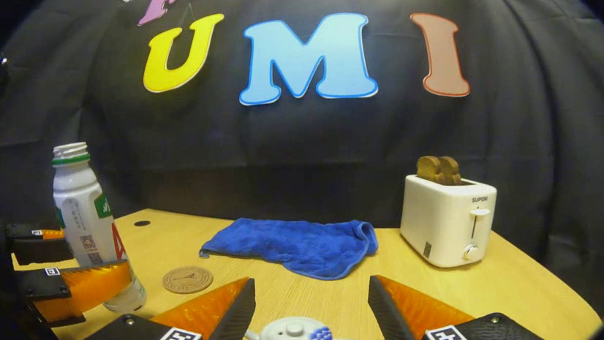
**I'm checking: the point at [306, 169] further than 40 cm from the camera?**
Yes.

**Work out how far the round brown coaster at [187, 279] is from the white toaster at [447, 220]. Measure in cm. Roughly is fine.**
About 45 cm.

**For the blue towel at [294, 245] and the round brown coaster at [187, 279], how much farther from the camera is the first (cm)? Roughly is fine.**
About 12 cm.

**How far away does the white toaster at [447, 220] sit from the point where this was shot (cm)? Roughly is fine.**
About 33 cm.

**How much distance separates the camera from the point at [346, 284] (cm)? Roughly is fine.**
About 33 cm.

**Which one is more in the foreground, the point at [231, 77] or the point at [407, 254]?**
The point at [407, 254].

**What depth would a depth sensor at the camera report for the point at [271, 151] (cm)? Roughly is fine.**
About 64 cm.

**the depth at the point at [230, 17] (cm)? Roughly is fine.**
About 63 cm.

